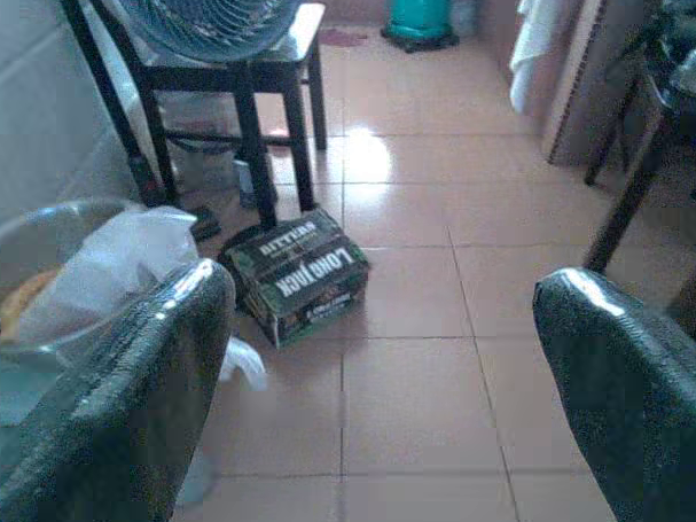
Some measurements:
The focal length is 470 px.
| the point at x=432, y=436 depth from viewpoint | 82 cm |
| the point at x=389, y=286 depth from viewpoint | 106 cm |
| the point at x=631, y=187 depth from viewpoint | 90 cm |
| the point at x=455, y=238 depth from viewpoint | 116 cm |
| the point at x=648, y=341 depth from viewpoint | 7 cm |
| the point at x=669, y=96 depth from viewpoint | 83 cm |
